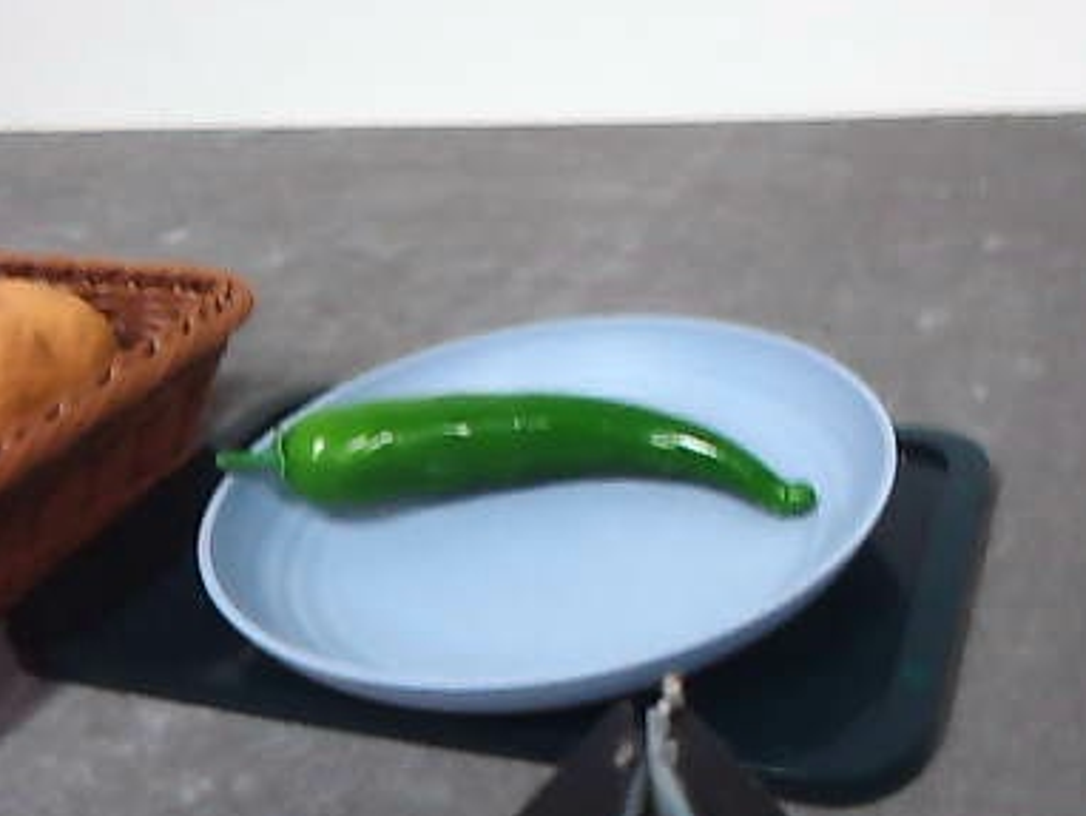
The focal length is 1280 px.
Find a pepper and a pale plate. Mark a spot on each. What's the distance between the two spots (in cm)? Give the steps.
Pepper: at (362, 453), depth ~ 38.5 cm
Pale plate: at (547, 595), depth ~ 36.2 cm
Difference in the image plane ~ 7.1 cm
Depth difference = 38.5 - 36.2 = 2.3 cm
Straight-line distance = sqrt(difference in the image plane**2 + depth difference**2) = sqrt(7.1**2 + 2.3**2) = 7.5 cm
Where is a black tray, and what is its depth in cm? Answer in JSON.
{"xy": [831, 706], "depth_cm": 31.4}
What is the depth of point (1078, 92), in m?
0.684
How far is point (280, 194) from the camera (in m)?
0.720
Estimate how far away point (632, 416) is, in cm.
39.6
